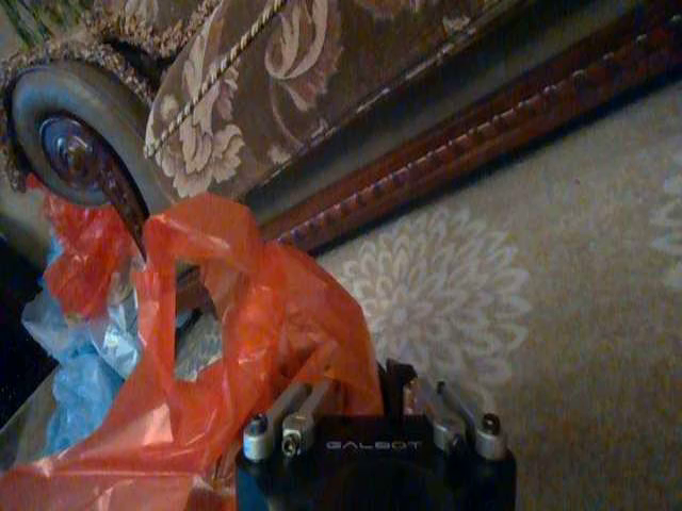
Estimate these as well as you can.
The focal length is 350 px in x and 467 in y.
Comparing the spot at (222, 69) with the spot at (38, 438), the nearer to the camera is the spot at (222, 69).
The distance separating the spot at (179, 61) and the spot at (49, 318) is roughly 90.6cm.
Comparing how far the spot at (49, 318) and the spot at (596, 157) are from the camera, the farther is the spot at (49, 318).
The camera is separated from the spot at (183, 50) by 61.1cm.
From where the picture was taken, the spot at (179, 61) is about 60.6cm away.
The estimated depth of the spot at (102, 401) from the camera is 97.4cm.
